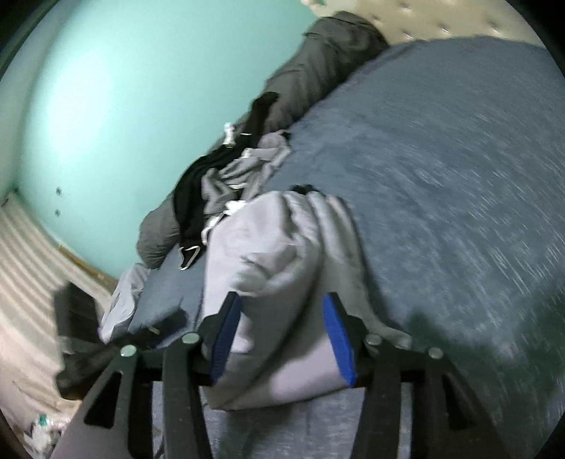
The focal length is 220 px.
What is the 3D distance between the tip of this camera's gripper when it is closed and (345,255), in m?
0.107

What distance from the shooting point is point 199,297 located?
50.3cm

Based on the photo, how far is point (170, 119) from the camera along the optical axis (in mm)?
947

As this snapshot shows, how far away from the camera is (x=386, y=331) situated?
0.468ft

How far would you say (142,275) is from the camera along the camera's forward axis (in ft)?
4.373

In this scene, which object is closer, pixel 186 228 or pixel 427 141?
pixel 427 141

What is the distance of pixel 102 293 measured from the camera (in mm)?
1500

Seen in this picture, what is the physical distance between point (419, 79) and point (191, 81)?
1055 millimetres

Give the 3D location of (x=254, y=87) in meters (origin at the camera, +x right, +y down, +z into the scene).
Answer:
(-0.135, -0.778, 0.887)

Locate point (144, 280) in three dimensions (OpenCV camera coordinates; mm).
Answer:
(-983, 280, 1321)

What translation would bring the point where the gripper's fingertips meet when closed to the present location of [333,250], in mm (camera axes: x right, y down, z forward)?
(51, -28, 88)

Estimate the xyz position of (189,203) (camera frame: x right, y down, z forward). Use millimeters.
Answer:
(-306, -127, 670)

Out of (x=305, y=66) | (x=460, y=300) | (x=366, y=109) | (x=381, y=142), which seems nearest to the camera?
(x=460, y=300)

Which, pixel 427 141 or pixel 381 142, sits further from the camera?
pixel 381 142

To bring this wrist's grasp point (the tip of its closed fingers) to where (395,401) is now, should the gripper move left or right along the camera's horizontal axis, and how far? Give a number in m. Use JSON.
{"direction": "right", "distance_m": 0.033}

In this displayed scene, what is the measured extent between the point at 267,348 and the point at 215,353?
94 millimetres

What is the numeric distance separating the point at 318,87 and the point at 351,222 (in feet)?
2.223

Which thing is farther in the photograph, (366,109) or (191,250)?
(191,250)

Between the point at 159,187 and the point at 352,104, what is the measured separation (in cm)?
119.6

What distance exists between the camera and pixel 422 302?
5.78 inches

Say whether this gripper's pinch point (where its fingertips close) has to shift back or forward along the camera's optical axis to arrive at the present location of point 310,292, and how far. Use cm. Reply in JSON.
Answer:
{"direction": "forward", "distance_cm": 6.4}

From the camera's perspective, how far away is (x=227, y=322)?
0.092 metres

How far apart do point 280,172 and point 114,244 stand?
5.448 ft

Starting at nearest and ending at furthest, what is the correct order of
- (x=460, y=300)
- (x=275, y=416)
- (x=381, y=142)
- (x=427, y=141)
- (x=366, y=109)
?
1. (x=460, y=300)
2. (x=275, y=416)
3. (x=427, y=141)
4. (x=381, y=142)
5. (x=366, y=109)

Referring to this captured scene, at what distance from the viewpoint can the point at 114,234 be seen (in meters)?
1.379

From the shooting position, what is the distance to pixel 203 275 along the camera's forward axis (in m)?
0.568

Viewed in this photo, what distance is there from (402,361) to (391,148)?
1.030 ft
